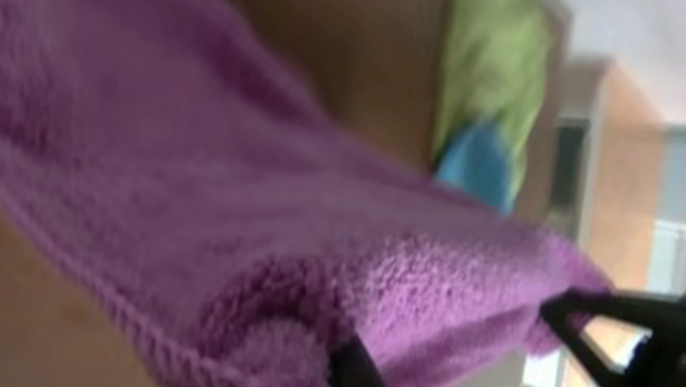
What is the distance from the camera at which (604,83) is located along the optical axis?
1.17m

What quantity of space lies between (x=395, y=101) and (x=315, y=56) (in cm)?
12.0

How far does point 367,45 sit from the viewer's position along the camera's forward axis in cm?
42.3

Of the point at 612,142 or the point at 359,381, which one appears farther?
the point at 612,142

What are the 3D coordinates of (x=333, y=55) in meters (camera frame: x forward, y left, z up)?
(0.389, 0.008, 0.102)

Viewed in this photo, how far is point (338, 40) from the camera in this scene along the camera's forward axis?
39.2cm

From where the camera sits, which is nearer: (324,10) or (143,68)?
(143,68)

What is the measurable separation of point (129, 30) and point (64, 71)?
4.1 centimetres

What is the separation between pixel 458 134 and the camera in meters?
0.56

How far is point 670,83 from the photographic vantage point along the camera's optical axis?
1.36 m

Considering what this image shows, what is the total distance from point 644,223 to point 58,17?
215.1cm

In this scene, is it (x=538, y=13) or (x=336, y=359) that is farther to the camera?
(x=538, y=13)

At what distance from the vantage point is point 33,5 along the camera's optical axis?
0.21 metres

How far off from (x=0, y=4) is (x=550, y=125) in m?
0.83

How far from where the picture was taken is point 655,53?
3.612 ft

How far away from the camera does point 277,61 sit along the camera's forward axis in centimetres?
33.5

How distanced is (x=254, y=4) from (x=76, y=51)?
0.13 meters

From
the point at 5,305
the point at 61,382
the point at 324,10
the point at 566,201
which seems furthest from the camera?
the point at 566,201

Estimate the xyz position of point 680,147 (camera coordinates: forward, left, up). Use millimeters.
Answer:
(2148, -1313, 183)

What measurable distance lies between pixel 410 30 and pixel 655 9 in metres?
0.57

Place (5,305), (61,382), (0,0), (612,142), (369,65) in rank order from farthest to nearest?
(612,142) → (369,65) → (61,382) → (5,305) → (0,0)

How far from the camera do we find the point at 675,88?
1.43 m

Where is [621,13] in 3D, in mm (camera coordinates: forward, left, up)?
(867, -446, 289)
